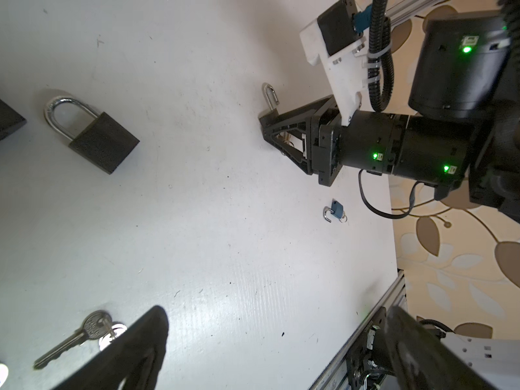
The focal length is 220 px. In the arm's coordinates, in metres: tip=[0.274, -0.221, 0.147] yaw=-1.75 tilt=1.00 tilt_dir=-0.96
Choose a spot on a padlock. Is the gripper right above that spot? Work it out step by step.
Padlock: pixel (104, 142)
Spot straight below the gripper: (157, 280)
Error right in the picture: about -0.049 m
Error up in the picture: about 0.096 m
Picture right, in the arm's axes = (cos(yaw), sin(yaw)) = (cos(-1.75), sin(-1.75)) = (-0.178, -0.984)
Picture up, in the arm's axes = (-sin(yaw), cos(yaw)) = (0.984, -0.178)
Move = error right * picture right + error up * picture up = -0.049 * (-0.178, -0.984) + 0.096 * (0.984, -0.178) = (0.103, 0.031) m
Goal = tip + move = (0.274, -0.221) + (0.103, 0.031) = (0.377, -0.190) m
Length of the move = sqrt(0.103^2 + 0.031^2) = 0.108 m
Lined up (within 0.02 m)? 0.108 >= 0.02, so no
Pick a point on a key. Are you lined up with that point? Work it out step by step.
Key: pixel (93, 331)
Spot straight below the gripper: (157, 280)
Error right in the picture: about -0.039 m
Error up in the picture: about -0.025 m
Picture right, in the arm's axes = (cos(yaw), sin(yaw)) = (cos(-1.75), sin(-1.75)) = (-0.178, -0.984)
Picture up, in the arm's axes = (-sin(yaw), cos(yaw)) = (0.984, -0.178)
Move = error right * picture right + error up * picture up = -0.039 * (-0.178, -0.984) + (-0.025) * (0.984, -0.178) = (-0.018, 0.043) m
Goal = tip + move = (0.274, -0.221) + (-0.018, 0.043) = (0.256, -0.178) m
Length of the move = sqrt((-0.018)^2 + 0.043^2) = 0.047 m
Lined up (within 0.02 m)? 0.047 >= 0.02, so no
